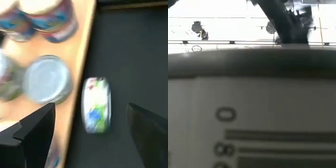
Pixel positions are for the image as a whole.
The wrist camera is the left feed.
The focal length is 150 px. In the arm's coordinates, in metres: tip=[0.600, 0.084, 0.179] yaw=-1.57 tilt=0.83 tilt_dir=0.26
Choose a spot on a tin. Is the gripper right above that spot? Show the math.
Tin: pixel (95, 111)
Where the gripper would land: (110, 137)
Error right in the image ≈ -0.012 m
Error up in the image ≈ 0.027 m
Image right, in the arm's axes = (cos(yaw), sin(yaw)) = (cos(-1.57), sin(-1.57)) = (0.001, -1.000)
Image up, in the arm's axes = (-sin(yaw), cos(yaw)) = (1.000, 0.001)
Move = error right * image right + error up * image up = -0.012 * (0.001, -1.000) + 0.027 * (1.000, 0.001) = (0.027, 0.012) m
New position = tip + move = (0.600, 0.084) + (0.027, 0.012) = (0.627, 0.096) m
Distance to move = sqrt(0.027^2 + 0.012^2) = 0.030 m
Lined up (within 0.02 m)? 0.030 >= 0.02, so no
